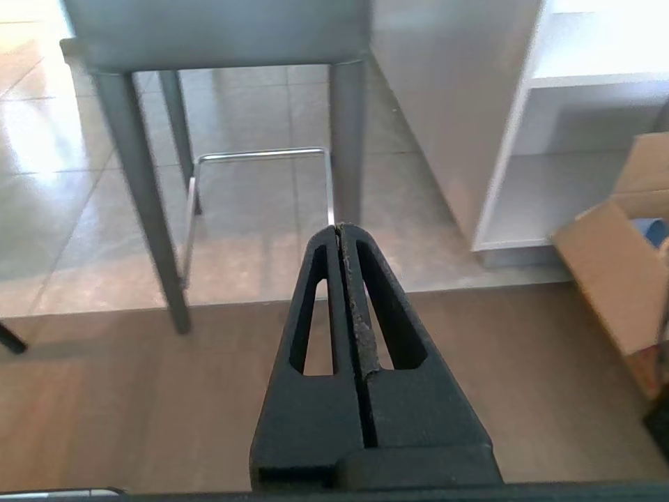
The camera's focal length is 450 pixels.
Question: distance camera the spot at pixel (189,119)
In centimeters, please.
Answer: From the lens, the spot at pixel (189,119) is about 162.7 centimeters away.

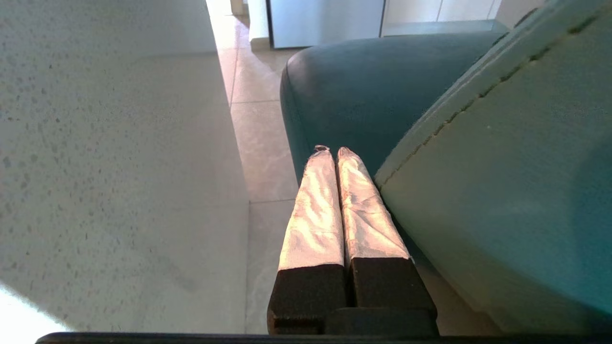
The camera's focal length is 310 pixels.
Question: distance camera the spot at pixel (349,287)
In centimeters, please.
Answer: From the lens, the spot at pixel (349,287) is about 7.6 centimeters away.

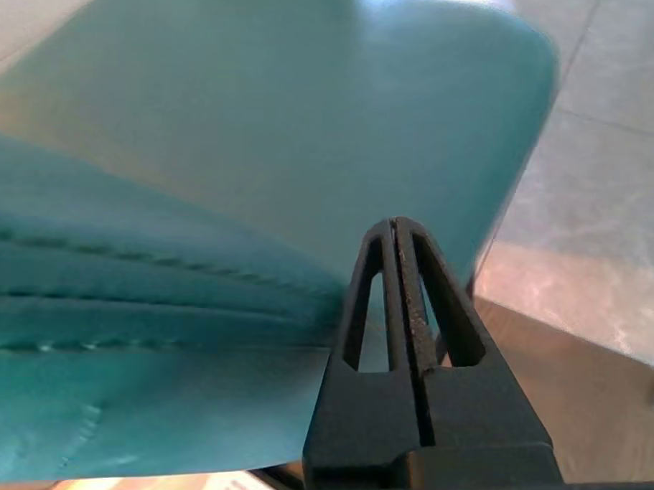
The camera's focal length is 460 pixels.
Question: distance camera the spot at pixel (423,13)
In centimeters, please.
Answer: From the lens, the spot at pixel (423,13) is about 34.0 centimeters away.

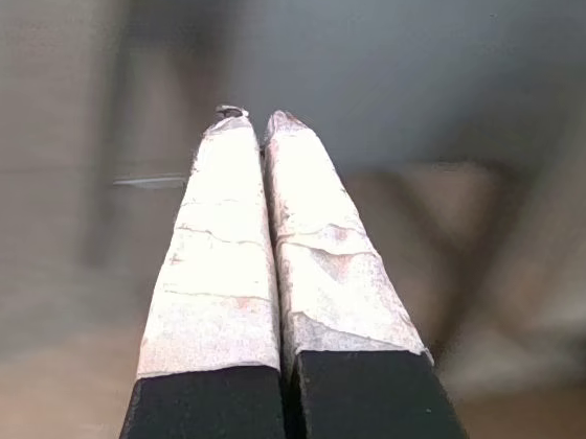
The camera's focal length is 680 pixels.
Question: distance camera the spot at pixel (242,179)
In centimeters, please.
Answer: From the lens, the spot at pixel (242,179) is about 11.2 centimeters away.

